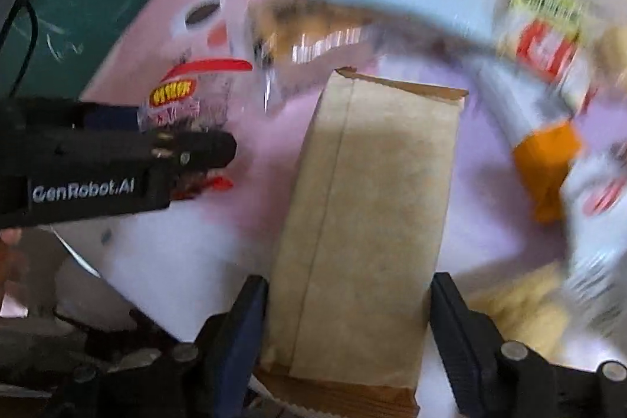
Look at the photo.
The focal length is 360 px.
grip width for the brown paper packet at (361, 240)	51mm.
